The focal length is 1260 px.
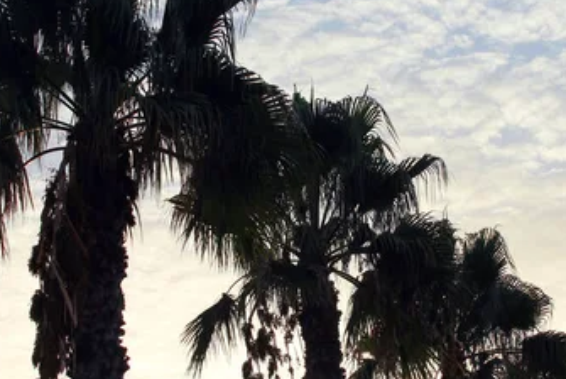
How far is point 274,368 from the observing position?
18.6 metres

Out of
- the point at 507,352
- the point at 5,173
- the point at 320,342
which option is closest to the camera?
the point at 5,173

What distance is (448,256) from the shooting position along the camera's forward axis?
19400 millimetres

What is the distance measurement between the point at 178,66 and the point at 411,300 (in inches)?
269

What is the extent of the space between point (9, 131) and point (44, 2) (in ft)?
4.53

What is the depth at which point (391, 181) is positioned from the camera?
19.2 m

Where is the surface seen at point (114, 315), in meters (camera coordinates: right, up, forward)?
(-1.66, -1.24, 12.52)

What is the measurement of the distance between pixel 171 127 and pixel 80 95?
1.04m

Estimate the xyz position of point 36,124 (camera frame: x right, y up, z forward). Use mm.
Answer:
(-2517, 664, 13067)

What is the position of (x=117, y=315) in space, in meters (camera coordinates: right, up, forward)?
(-1.63, -1.24, 12.55)

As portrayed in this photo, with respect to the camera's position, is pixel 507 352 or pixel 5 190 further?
pixel 507 352

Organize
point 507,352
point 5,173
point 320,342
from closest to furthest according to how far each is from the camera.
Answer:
point 5,173
point 320,342
point 507,352

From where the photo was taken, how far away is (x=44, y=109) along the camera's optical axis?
43.5ft

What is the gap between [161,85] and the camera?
1324cm

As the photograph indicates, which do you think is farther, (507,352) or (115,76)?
(507,352)

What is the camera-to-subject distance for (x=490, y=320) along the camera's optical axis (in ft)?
74.5

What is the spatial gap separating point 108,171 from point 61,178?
484 millimetres

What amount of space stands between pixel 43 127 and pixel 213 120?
1.76m

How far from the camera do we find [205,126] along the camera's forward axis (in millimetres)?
13058

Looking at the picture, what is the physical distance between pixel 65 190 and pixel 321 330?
638 cm

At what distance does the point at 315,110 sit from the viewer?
19.5 m

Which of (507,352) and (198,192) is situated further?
(507,352)

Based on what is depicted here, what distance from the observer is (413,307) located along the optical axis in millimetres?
18748
